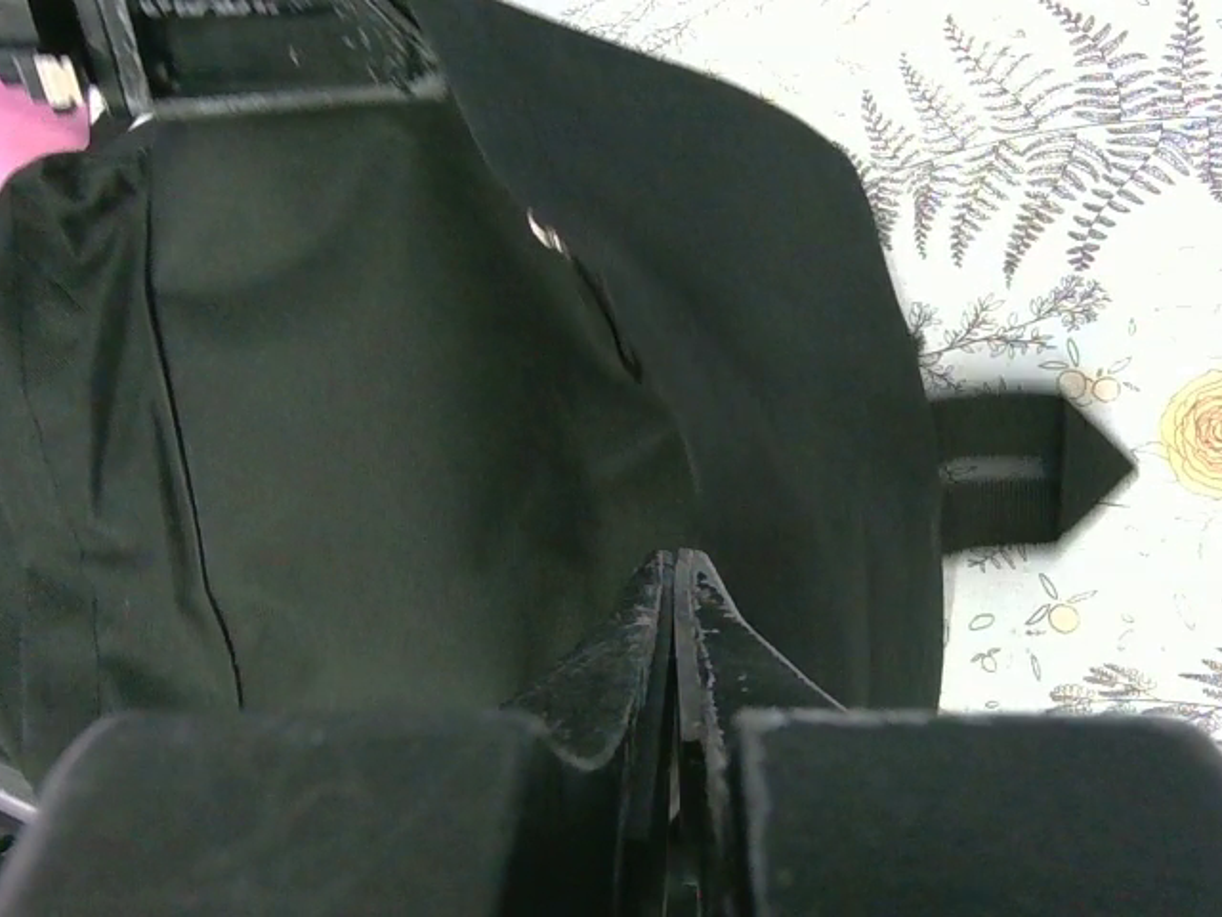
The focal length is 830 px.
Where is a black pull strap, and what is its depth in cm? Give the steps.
Position in the image: (1033, 467)
Opposite edges: (1027, 393), (1042, 543)
Size in pixels = √((1042 - 1027)² + (543 - 393)²) = 151 px
Real size ≈ 5.0 cm
Distance = focal length × real size / size in pixels = 830 × 5.0 / 151 = 27.5 cm
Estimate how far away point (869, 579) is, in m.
0.23
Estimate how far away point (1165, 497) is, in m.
0.26
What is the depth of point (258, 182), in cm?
24.0
